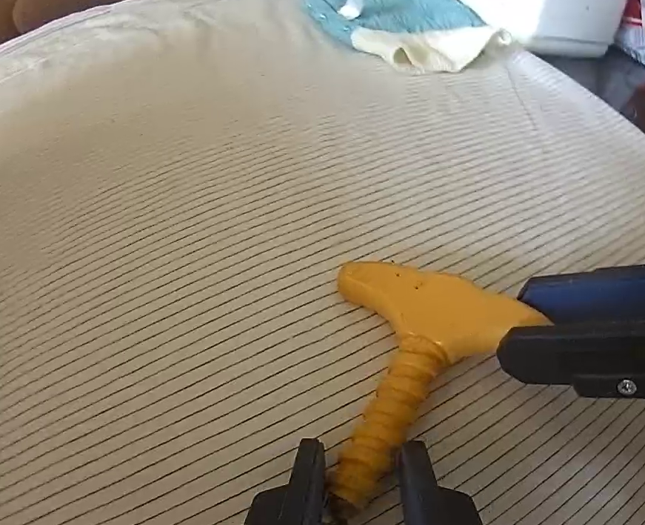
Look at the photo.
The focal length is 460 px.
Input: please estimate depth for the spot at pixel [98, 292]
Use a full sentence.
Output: Seen from the camera, the spot at pixel [98, 292] lies at a depth of 16.7 centimeters.
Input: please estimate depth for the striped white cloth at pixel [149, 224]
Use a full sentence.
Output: Seen from the camera, the striped white cloth at pixel [149, 224] lies at a depth of 19.0 centimeters.
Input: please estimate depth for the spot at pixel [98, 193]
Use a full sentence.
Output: Seen from the camera, the spot at pixel [98, 193] lies at a depth of 20.7 centimeters.
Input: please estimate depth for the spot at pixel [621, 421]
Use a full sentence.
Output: Seen from the camera, the spot at pixel [621, 421] lies at a depth of 12.7 centimeters.
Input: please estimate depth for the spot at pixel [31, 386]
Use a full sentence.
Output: Seen from the camera, the spot at pixel [31, 386] lies at a depth of 14.0 centimeters.
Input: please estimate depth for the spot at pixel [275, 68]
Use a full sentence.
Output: Seen from the camera, the spot at pixel [275, 68] lies at a depth of 28.4 centimeters.
